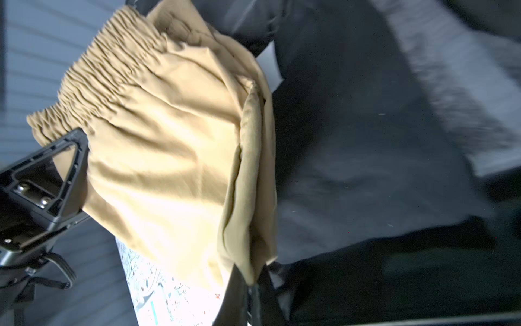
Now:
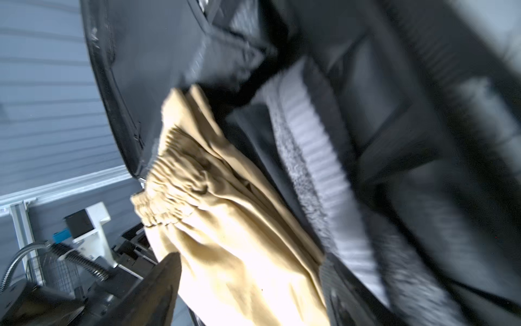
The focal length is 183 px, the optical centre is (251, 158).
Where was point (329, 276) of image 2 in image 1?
moved
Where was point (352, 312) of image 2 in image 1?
on the gripper
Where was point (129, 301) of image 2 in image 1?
on the gripper
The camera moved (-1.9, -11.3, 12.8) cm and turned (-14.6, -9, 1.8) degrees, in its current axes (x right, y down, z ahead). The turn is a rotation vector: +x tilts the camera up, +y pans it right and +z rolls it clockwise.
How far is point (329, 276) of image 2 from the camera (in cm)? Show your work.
Same point in image 1: it moved, so can't triangulate
Depth: about 8.3 cm
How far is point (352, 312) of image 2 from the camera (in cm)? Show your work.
Same point in image 1: it moves with the camera, so can't triangulate
Depth: about 6.6 cm
